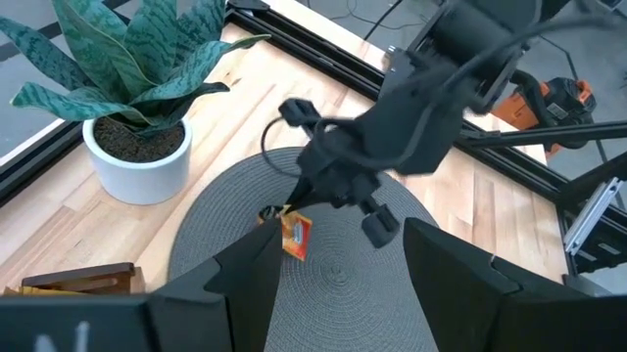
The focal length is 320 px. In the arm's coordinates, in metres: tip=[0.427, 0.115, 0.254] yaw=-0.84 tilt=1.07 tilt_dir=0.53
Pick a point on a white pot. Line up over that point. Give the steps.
White pot: at (142, 184)
Where the gripper would land: below the picture
Error right in the picture: about -0.122 m
Error up in the picture: about 0.139 m
Picture right, in the arm's axes = (cos(yaw), sin(yaw)) = (cos(-0.84), sin(-0.84)) = (0.667, -0.745)
Picture up, in the arm's axes = (-sin(yaw), cos(yaw)) = (0.745, 0.667)
Move = error right * picture right + error up * picture up = -0.122 * (0.667, -0.745) + 0.139 * (0.745, 0.667) = (0.022, 0.184) m
Target = tip + move = (0.427, 0.115) + (0.022, 0.184) = (0.449, 0.299) m
Length of the move = sqrt(0.022^2 + 0.184^2) = 0.185 m
Lined up already (within 0.02 m)? 0.185 >= 0.02, so no
